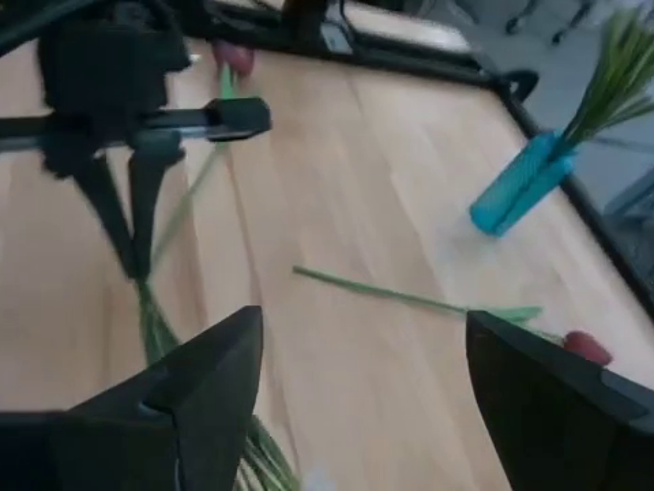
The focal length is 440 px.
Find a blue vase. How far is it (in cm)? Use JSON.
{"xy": [532, 176], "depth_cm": 46.2}
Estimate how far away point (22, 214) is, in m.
0.337
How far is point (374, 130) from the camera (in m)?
0.566
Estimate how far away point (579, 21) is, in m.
3.571
